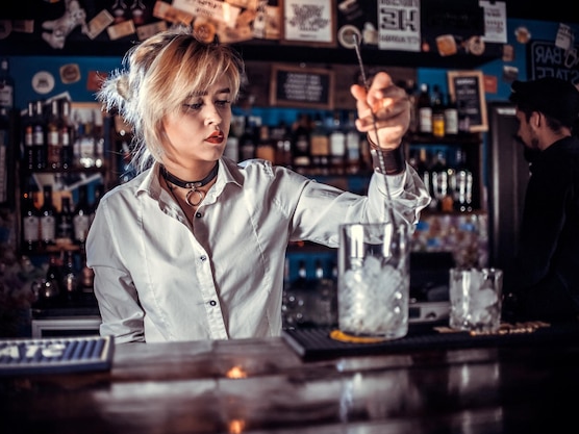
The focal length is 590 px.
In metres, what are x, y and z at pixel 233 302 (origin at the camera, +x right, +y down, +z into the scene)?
(-0.15, 0.22, 1.56)

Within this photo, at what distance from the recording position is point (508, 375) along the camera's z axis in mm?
872

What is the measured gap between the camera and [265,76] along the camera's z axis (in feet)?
13.6

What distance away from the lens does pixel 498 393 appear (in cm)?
78

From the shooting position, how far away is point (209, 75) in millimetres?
1522

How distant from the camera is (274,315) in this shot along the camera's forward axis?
1616mm

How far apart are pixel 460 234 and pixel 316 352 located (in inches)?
152

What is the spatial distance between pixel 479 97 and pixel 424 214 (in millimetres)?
1019

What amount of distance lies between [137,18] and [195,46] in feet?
7.88

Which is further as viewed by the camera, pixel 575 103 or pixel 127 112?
pixel 575 103

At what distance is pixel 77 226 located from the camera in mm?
3806

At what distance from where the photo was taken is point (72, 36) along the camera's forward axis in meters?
3.61

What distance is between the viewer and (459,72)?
447cm

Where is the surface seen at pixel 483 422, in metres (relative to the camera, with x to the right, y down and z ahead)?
(0.22, 0.23, 0.68)

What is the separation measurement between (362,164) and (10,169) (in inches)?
91.5

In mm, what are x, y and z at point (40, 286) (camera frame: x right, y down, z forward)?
(-1586, 443, 3763)

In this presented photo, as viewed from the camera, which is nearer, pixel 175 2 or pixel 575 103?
pixel 575 103

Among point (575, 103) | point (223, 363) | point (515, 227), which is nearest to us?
point (223, 363)

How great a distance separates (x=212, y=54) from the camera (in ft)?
5.01

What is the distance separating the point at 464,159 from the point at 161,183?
132 inches

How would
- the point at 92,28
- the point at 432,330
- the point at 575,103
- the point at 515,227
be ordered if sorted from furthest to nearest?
the point at 515,227
the point at 92,28
the point at 575,103
the point at 432,330

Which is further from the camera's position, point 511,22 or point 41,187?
point 511,22

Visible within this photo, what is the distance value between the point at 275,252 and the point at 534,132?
1.88 meters
